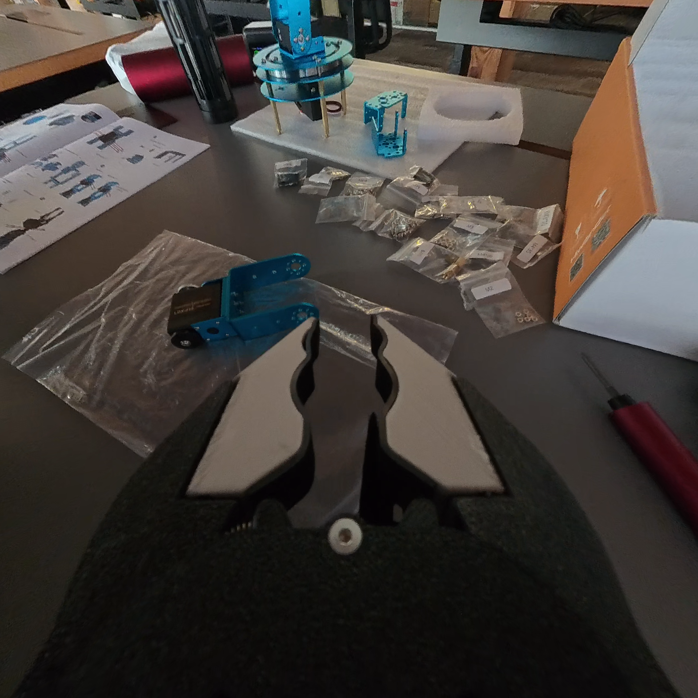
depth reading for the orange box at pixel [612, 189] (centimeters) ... 18.3
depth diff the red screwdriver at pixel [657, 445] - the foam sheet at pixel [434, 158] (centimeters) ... -19.0
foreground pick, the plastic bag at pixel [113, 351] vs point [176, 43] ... plastic bag at pixel [113, 351]
